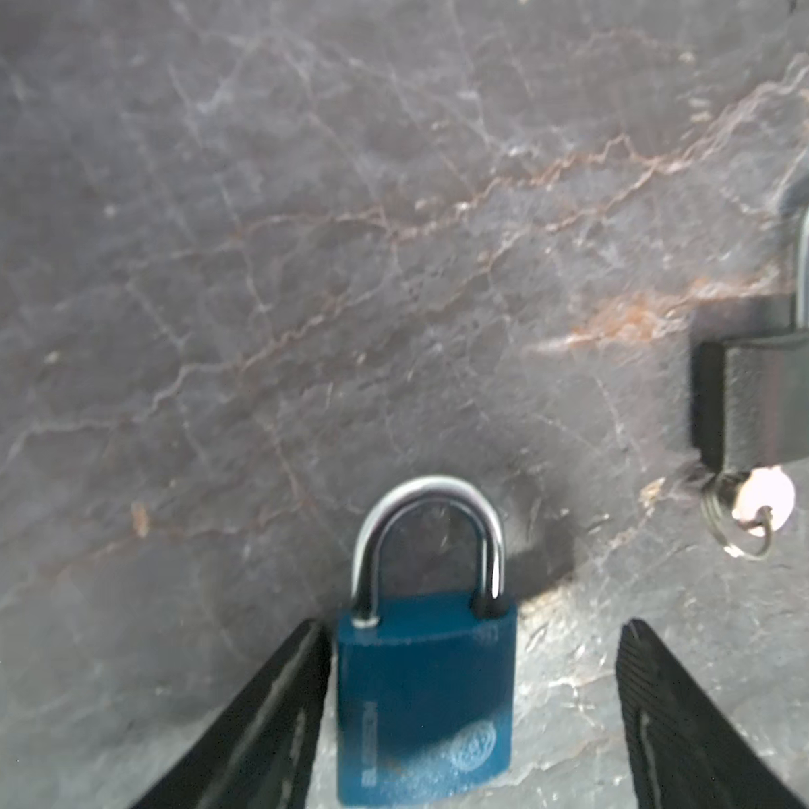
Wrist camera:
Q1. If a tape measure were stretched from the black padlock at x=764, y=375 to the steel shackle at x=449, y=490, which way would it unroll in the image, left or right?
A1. left

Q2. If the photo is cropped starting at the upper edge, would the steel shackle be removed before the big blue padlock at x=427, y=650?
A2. yes

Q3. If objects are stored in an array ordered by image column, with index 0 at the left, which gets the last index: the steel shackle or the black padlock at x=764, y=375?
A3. the black padlock

